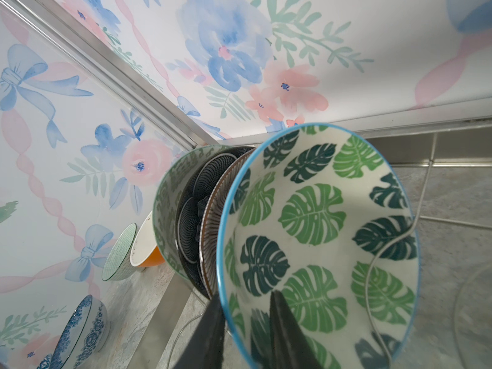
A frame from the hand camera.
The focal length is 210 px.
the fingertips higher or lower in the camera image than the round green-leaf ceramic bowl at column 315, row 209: lower
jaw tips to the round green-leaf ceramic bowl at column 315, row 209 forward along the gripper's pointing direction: 6.4 cm
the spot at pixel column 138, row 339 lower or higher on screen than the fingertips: lower
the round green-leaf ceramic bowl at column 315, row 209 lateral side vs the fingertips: right
